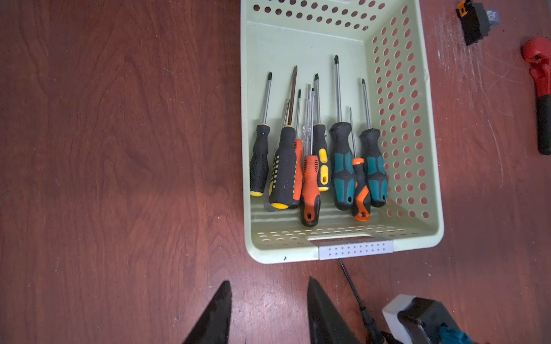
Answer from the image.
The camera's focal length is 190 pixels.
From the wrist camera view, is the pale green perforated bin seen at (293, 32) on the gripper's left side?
no
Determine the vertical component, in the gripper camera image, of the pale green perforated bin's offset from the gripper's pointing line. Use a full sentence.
In the end effector frame, the vertical misalignment between the approach axis and the pale green perforated bin is 0.135 m up.
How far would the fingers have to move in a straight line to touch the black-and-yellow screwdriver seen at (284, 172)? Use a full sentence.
The distance separating the black-and-yellow screwdriver seen at (284, 172) from the fingertips is 0.134 m.
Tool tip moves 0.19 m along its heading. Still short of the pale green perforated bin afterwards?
yes
